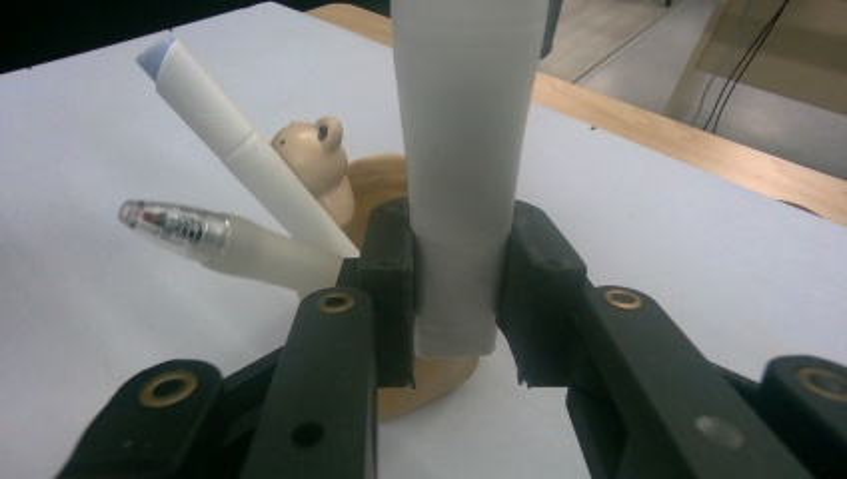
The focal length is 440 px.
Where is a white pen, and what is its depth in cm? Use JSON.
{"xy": [216, 238], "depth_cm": 7.8}
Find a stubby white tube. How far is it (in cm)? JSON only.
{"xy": [188, 90], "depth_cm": 10.3}
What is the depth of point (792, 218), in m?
0.275
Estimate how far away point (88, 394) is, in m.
0.177
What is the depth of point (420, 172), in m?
0.081
